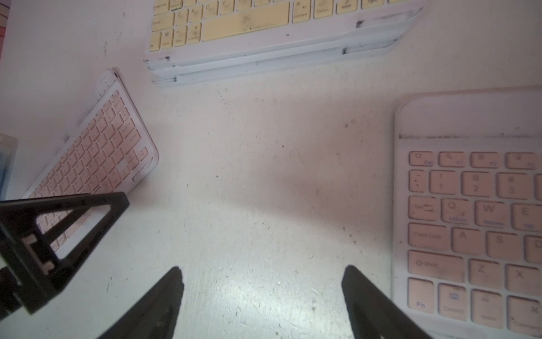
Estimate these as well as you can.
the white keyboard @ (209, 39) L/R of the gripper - left
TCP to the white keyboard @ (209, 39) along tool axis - 141 millimeters
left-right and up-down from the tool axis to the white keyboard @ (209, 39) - left by 49 millimeters; up by 110 millimeters
